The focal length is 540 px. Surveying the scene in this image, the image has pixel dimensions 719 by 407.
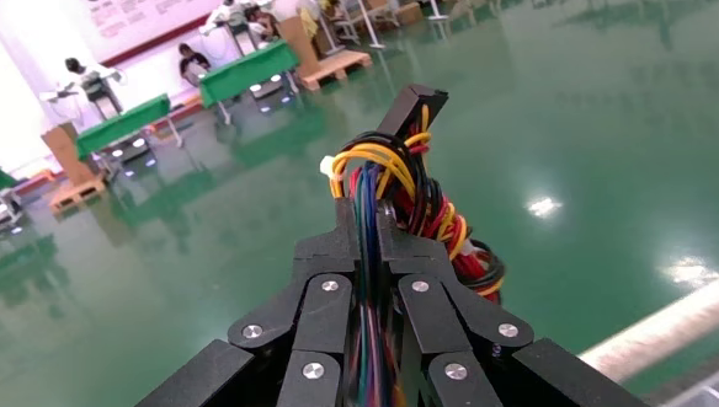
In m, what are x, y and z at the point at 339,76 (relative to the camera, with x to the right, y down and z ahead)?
(-0.254, -1.521, 6.469)

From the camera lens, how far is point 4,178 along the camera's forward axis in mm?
5600

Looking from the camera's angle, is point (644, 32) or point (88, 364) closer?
point (88, 364)

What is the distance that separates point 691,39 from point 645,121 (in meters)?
1.200

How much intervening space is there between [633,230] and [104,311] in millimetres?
2554

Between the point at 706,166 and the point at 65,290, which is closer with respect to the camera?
the point at 706,166

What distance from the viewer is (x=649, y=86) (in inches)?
121.38

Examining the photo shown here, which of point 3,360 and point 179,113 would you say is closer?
point 3,360

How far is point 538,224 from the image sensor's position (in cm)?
221.3

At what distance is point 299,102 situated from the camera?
593.5 cm

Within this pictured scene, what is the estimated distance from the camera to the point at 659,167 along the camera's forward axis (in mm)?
2297

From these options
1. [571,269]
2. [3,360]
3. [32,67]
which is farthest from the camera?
[32,67]

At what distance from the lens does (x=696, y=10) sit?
3.975m

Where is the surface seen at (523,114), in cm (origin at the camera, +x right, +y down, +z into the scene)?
(100.3, -54.3, 336.0)

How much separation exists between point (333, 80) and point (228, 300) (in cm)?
438.7

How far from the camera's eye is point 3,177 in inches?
220.08

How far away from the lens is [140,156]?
21.005 ft

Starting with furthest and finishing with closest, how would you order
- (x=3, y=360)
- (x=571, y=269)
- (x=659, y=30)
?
(x=659, y=30) > (x=3, y=360) > (x=571, y=269)

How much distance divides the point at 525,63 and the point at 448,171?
1805mm

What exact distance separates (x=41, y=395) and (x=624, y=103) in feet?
10.626

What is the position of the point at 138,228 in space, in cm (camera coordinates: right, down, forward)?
(-166.6, 18.6, 394.2)

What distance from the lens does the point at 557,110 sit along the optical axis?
3.256 meters

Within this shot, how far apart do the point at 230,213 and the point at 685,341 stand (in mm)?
3369
